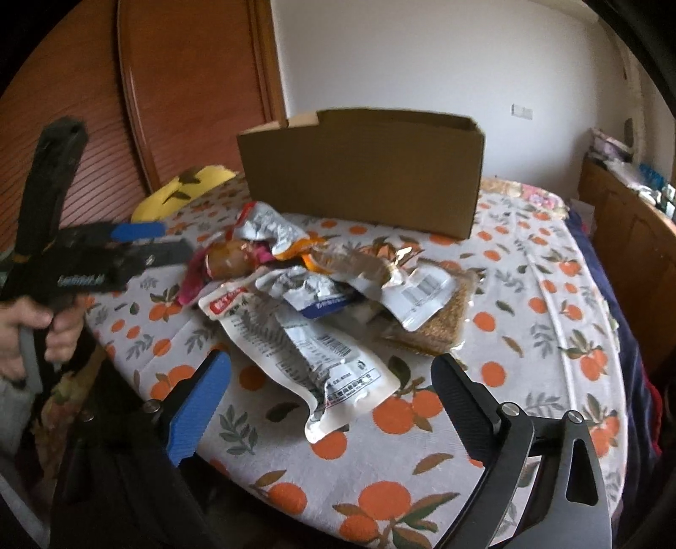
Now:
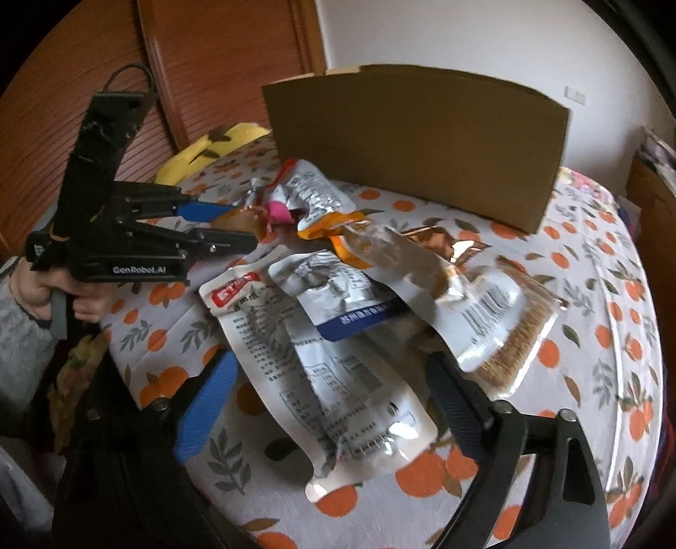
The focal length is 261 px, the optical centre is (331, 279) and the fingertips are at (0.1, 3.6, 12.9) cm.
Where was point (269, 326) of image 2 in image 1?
[261, 320]
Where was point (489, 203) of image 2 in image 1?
[426, 219]
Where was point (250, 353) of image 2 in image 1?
[248, 341]
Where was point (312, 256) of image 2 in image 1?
[288, 270]
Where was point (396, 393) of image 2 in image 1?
[362, 355]
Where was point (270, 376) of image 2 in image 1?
[266, 353]
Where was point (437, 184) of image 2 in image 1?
[383, 210]
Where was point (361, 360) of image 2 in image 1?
[333, 336]
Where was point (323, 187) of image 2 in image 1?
[283, 221]
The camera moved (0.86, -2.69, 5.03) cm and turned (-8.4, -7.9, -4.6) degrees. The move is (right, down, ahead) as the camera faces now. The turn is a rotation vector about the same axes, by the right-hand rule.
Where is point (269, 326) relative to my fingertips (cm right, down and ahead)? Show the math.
Match in image 1: (261, 320)
Lens distortion: small
With the camera's turn undone = (261, 320) rotated by (8.4, 7.9, 4.6) degrees = (298, 277)
Parallax in y = 277 - 326 = -49 px
Pixels from centre = 277 - 279 = -2 px
Depth = (focal length * move down - pixels from centre * move ahead) / parallax = (261 * (-2.69) - (-2) * 5.03) / (-49) = (-702.09 - (-10.06)) / (-49) = -692.03 / (-49) = 14.1 cm
Right of the camera = (x - centre x) * depth / focal length = (269 - 331) * 14.1 / 261 = -3.3 cm
Down from the camera = (y - centre y) * depth / focal length = (326 - 279) * 14.1 / 261 = 2.5 cm
From the fingertips = (right, down, depth) - fingertips = (-3.3, 2.5, 14.1) - (0.1, 3.6, 12.9) = (-3.4, -1.1, 1.2) cm
Is that point where the fingertips would close? maybe
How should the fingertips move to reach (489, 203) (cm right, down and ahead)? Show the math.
Match in image 1: (426, 219)
Lens distortion: too large to triangulate
Depth by eye: about 19.3 cm
Right of the camera: about 14.0 cm
Down from the camera: about -6.7 cm
From the fingertips = (right, down, depth) - fingertips = (14.0, -6.7, 19.3) - (0.1, 3.6, 12.9) = (13.9, -10.3, 6.4) cm
Is that point where the fingertips would close? no
